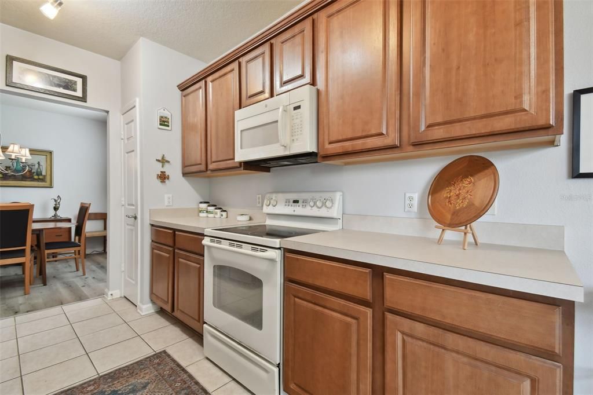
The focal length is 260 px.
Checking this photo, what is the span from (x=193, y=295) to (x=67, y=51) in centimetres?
275

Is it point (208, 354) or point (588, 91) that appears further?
point (208, 354)

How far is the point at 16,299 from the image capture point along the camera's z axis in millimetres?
2803

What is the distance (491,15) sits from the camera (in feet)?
3.40

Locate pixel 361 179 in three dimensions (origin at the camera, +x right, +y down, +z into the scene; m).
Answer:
(0.44, -0.12, 1.74)

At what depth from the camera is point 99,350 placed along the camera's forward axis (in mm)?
1906

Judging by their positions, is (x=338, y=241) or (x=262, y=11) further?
(x=262, y=11)

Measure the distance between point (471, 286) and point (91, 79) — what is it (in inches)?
144

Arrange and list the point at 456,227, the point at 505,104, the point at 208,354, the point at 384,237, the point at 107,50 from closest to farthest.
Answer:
1. the point at 505,104
2. the point at 456,227
3. the point at 384,237
4. the point at 208,354
5. the point at 107,50

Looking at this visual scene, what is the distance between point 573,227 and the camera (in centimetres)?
110

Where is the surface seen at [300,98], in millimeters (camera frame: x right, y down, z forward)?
(27, -609, 1596)

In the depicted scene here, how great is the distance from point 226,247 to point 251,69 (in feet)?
4.46

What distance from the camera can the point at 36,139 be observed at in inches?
179

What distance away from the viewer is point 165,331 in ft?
7.20

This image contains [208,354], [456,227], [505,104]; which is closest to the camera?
[505,104]

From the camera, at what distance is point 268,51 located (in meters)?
1.86

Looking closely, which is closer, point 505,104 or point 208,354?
point 505,104

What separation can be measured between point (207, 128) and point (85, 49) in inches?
63.5

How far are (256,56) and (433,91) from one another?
1.34 metres

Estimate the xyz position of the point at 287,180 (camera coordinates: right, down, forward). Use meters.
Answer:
(-0.08, -0.14, 2.19)

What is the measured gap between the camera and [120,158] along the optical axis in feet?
9.48

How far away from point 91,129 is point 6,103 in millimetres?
1136

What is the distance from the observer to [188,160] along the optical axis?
271 cm
